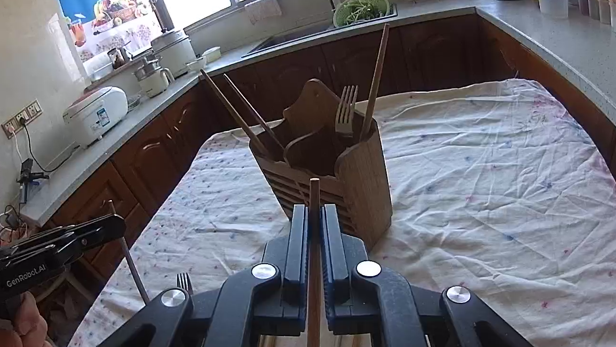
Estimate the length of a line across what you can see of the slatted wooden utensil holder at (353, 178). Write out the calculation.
Real span ~ 18.8 cm
Opposite edges: (281, 122), (390, 223)
Span in pixels = sqrt((390 - 281)**2 + (223 - 122)**2) = 149 px
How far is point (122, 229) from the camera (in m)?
0.189
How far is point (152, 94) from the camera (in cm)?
149.3
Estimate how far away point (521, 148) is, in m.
0.358
